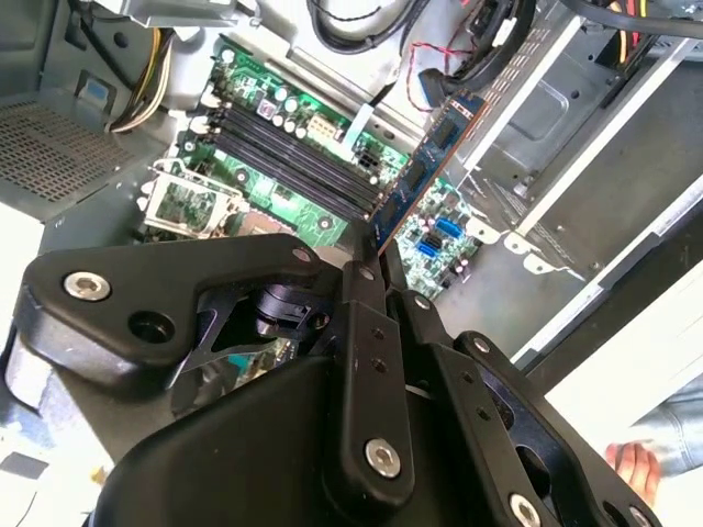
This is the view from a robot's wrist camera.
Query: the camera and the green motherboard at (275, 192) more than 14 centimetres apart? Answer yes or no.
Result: Yes
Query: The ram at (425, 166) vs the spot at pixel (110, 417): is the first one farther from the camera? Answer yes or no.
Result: Yes
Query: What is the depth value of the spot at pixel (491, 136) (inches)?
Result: 7.6 inches
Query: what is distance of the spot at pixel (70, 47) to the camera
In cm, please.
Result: 30.8 centimetres
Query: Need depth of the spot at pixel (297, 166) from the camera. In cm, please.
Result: 32.8 centimetres
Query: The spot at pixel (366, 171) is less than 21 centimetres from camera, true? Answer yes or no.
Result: No
